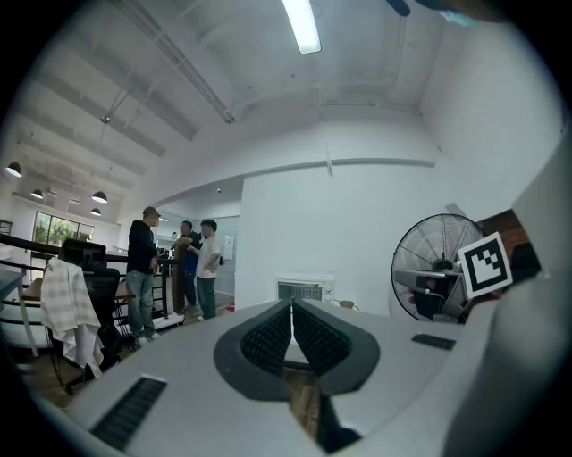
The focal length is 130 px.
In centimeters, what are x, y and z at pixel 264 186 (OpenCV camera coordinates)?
(-25.6, -49.0, 144.8)

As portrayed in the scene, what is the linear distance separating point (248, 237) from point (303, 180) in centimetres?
83.0

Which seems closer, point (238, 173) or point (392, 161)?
point (392, 161)

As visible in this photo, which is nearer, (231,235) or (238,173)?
(238,173)

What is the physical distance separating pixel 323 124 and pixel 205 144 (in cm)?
201.8

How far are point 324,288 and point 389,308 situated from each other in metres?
0.701

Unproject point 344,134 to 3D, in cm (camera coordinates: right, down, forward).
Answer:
(62.9, -106.9, 125.3)

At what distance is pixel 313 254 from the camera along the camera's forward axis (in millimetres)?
1172

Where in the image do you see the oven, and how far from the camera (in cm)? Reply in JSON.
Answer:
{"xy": [304, 290], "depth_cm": 85.4}

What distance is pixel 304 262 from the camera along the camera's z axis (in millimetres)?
1182

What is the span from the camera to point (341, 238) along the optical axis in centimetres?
112.5

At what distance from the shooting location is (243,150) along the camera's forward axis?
5.287 feet

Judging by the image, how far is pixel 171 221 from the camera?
3637mm

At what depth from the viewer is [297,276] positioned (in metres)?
0.957

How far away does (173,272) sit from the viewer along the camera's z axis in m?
1.672

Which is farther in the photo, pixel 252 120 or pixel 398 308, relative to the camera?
pixel 252 120

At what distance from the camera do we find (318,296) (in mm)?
814

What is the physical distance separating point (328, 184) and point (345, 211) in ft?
1.033
